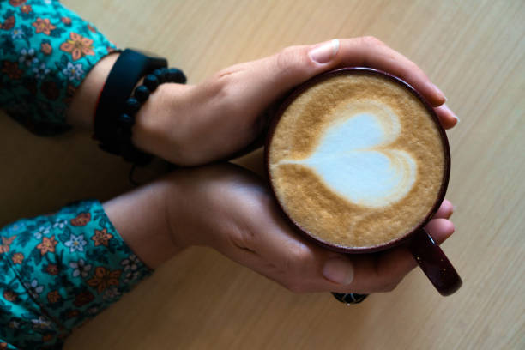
(1) How wide should I open the fingers to get around the brown ceramic mug located at [361, 167], in cm?
Solution: Just about 8.5 cm.
(2) How much length does the brown ceramic mug located at [361, 167] have, in cm?
Solution: My estimate is 12.2 cm.
(3) Distance of the black beaded bracelet located at [134, 108] from the lens, in cm?
Solution: Roughly 31.2 cm from the viewpoint.
